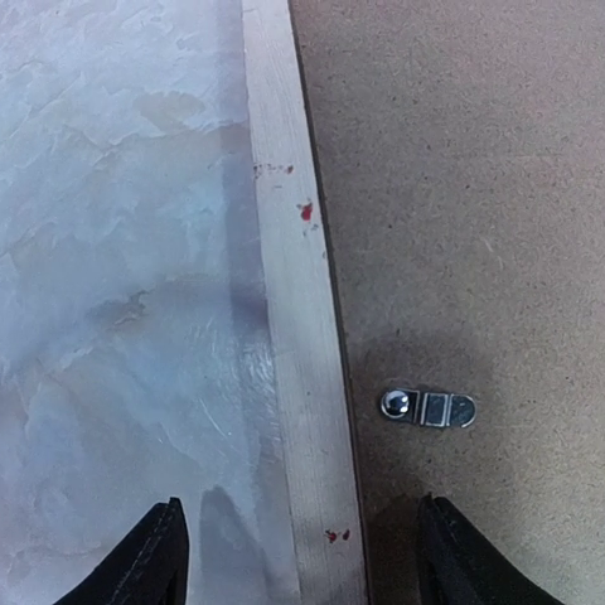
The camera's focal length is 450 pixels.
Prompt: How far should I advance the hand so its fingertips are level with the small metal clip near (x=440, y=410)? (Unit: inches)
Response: About 0.6 in.

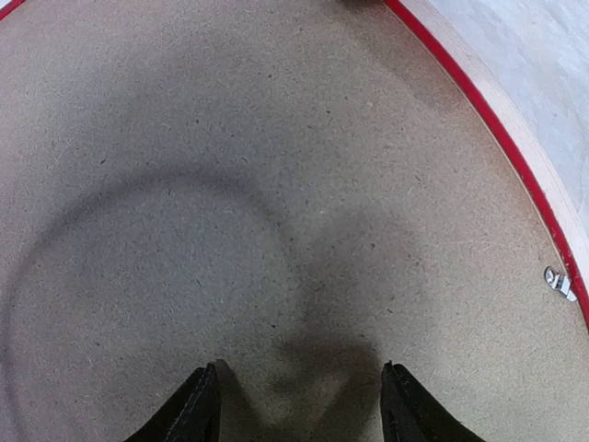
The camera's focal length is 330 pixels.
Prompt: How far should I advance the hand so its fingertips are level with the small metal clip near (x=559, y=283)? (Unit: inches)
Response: About 0.9 in.

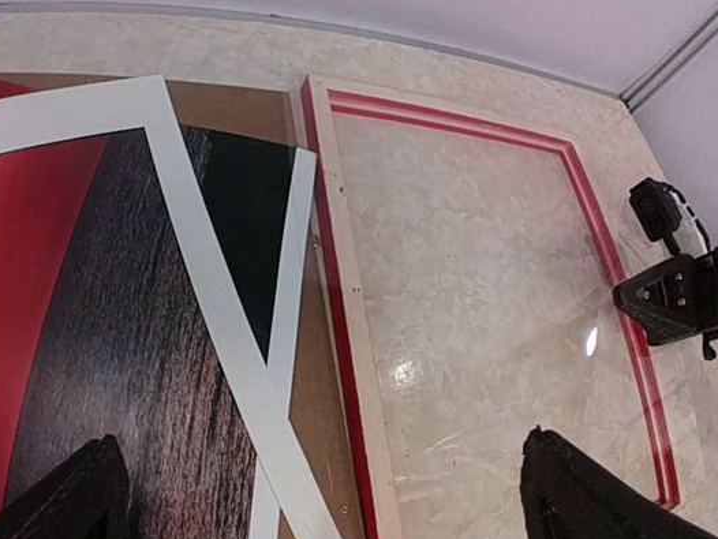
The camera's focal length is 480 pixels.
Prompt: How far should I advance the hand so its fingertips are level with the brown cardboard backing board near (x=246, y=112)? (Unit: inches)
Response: About 12.1 in.

